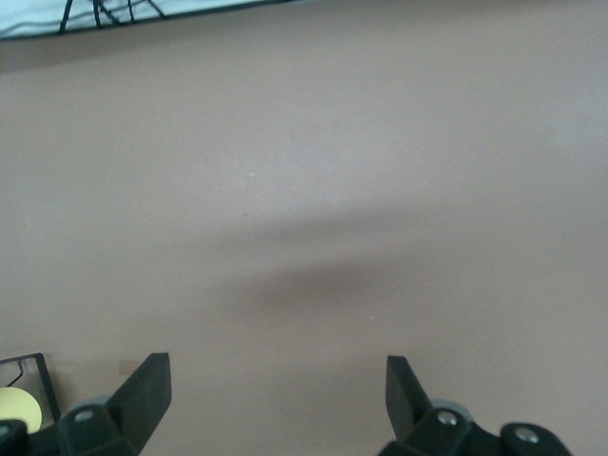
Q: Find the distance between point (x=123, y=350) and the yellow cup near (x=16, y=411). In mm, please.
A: 130 mm
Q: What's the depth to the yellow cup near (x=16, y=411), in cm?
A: 45.0 cm
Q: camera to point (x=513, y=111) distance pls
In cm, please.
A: 49.0 cm
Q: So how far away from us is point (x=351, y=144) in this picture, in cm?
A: 49.3 cm
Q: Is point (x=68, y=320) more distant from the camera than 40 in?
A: Nope
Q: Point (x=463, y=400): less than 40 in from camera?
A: Yep
